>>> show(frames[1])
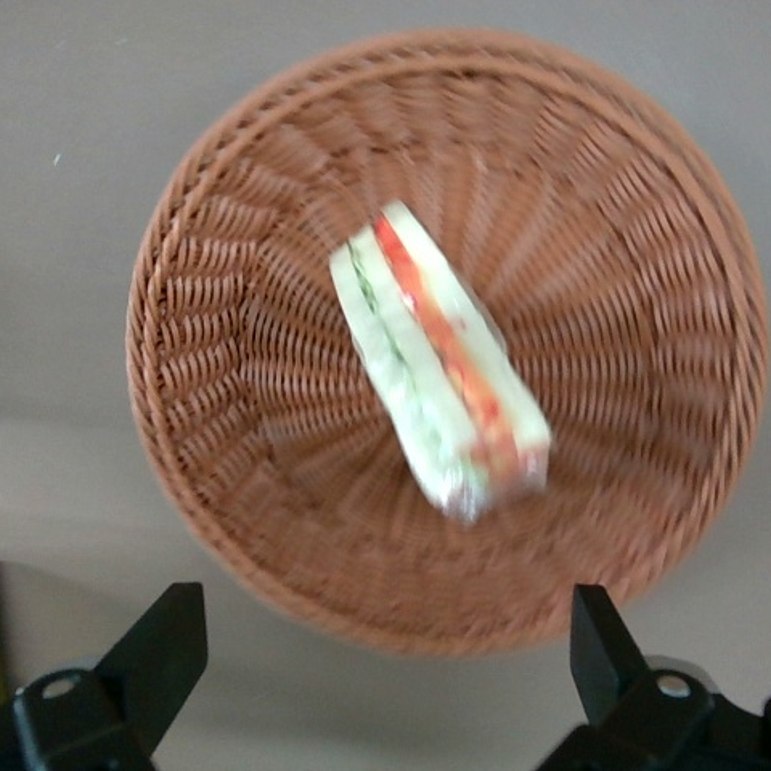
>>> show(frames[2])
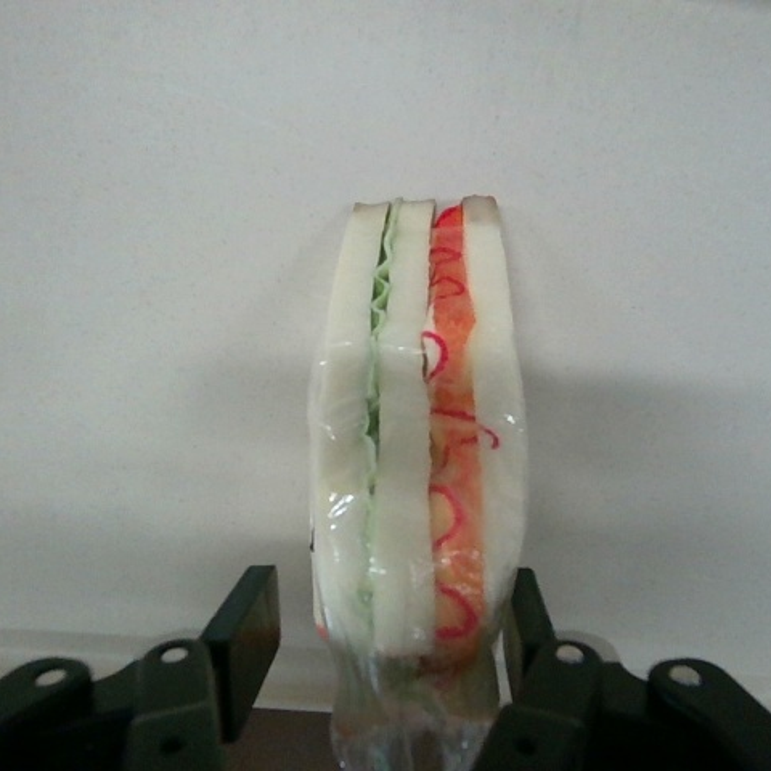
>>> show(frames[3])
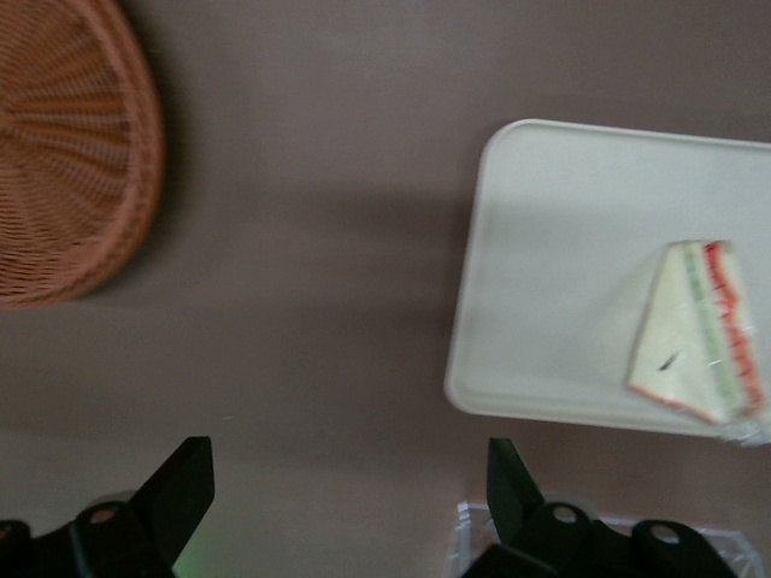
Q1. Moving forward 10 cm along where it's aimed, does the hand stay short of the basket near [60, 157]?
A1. yes

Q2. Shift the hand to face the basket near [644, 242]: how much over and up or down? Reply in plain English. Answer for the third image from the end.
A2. Move the gripper 11.0 cm to the right and 10.1 cm up.

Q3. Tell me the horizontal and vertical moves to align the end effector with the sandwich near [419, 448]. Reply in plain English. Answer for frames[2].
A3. 0.7 cm to the right and 4.2 cm up should do it.

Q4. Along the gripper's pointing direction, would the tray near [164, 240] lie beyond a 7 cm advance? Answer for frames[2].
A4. no

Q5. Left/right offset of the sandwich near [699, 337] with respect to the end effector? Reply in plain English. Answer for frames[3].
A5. Probably 25.2 cm to the right.

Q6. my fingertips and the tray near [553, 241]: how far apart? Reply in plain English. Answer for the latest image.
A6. Close to 29.2 cm.

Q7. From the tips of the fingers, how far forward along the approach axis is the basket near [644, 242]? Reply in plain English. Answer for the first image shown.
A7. 14.8 cm in the pointing direction.

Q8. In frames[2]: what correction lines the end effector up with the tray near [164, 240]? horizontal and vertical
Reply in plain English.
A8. I'd say 7.6 cm to the left and 9.5 cm up.

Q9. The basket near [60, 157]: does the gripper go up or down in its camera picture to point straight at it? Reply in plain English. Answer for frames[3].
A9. In the picture, up.

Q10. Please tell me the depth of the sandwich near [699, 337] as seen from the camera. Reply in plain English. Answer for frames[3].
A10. The camera is 35.7 cm from the sandwich near [699, 337].

